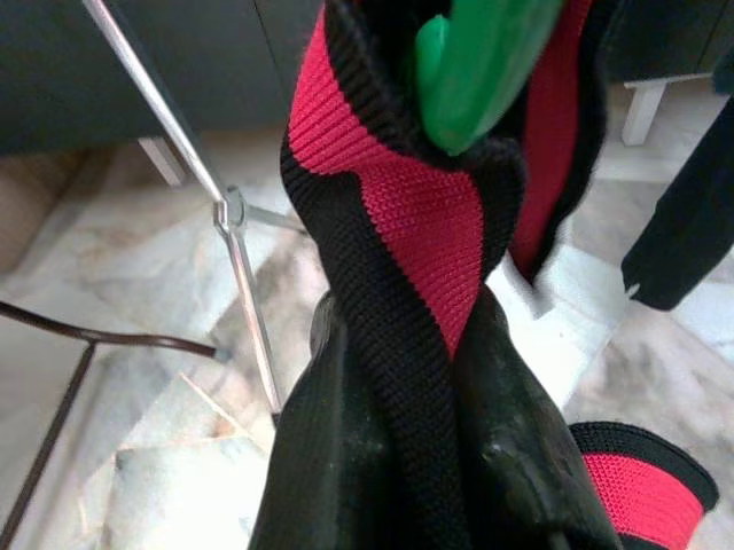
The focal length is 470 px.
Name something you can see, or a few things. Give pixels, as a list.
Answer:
- green hanger [483, 62]

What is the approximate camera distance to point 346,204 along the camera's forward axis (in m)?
0.06

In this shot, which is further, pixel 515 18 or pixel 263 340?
pixel 263 340

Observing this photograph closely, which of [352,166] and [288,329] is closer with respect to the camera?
[352,166]

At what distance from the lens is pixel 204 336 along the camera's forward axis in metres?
0.91

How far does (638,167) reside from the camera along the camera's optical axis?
0.98 metres

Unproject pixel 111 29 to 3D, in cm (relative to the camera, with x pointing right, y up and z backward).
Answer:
(-25.4, 24.1, -45.6)

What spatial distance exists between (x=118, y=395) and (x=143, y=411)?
2.78 inches

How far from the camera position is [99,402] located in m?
0.86

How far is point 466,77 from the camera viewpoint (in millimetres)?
56

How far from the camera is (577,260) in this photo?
87.4 cm

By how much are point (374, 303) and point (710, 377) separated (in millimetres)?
849

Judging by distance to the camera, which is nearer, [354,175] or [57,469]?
[354,175]

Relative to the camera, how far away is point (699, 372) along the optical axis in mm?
717

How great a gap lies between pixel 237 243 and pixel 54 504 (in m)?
0.54

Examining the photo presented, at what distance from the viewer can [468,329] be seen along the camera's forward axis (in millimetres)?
67

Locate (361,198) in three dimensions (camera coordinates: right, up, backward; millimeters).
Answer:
(-1, 10, -60)

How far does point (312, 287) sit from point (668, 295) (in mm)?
607
